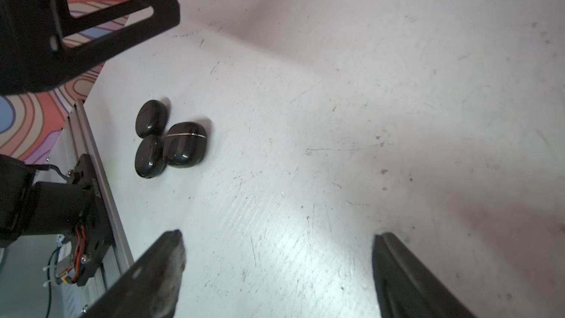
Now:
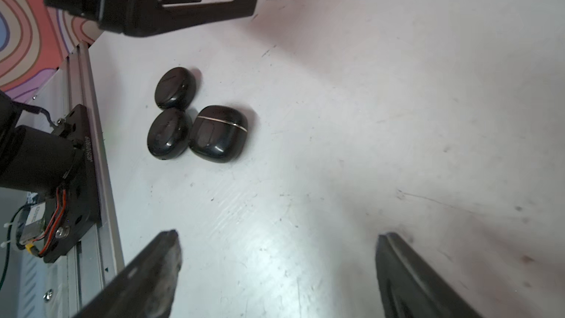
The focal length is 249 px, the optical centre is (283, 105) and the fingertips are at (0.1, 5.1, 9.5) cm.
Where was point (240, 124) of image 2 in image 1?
[197, 132]
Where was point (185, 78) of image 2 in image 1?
[156, 108]
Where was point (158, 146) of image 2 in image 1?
[143, 168]
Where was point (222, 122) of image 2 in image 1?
[183, 134]
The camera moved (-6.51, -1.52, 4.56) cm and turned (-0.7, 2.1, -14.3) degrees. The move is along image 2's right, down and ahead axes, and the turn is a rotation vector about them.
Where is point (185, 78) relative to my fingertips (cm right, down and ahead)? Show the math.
In image 1: (156, 108)
Lens distortion: small
Without the rotation = (156, 108) rotated by (0.7, -2.1, 14.3) degrees = (148, 72)
Parallax in x = 148 - 185 = -37 px
Pixels from centre = 148 - 283 = -135 px
Depth = (focal length * move right - pixels from centre * move ahead) / parallax = (249 * (-6.51) - (-135) * 4.56) / (-37) = (-1620.99 - (-615.6)) / (-37) = -1005.39 / (-37) = 27.2 cm
Right of the camera: about -10.7 cm
Down from the camera: about -2.7 cm
From the fingertips = (right, down, depth) - fingertips = (-10.7, -2.7, 27.2) - (0.1, 5.1, 9.5) = (-10.8, -7.8, 17.7) cm
If I closed now, would that point be between the fingertips? no
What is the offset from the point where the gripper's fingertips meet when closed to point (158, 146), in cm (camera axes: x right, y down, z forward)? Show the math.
In image 1: (143, 168)
Lens distortion: small
Without the rotation = (143, 168) rotated by (0.7, -2.1, 14.3) degrees = (120, 128)
Parallax in x = 120 - 158 = -38 px
Pixels from centre = 120 - 283 = -163 px
Depth = (focal length * move right - pixels from centre * move ahead) / parallax = (249 * (-6.51) - (-163) * 4.56) / (-38) = (-1620.99 - (-743.28)) / (-38) = -877.71 / (-38) = 23.1 cm
Right of the camera: about -11.6 cm
Down from the camera: about 3.6 cm
From the fingertips = (right, down, depth) - fingertips = (-11.6, 3.6, 23.1) - (0.1, 5.1, 9.5) = (-11.7, -1.5, 13.6) cm
If I closed now, would that point be between the fingertips? no
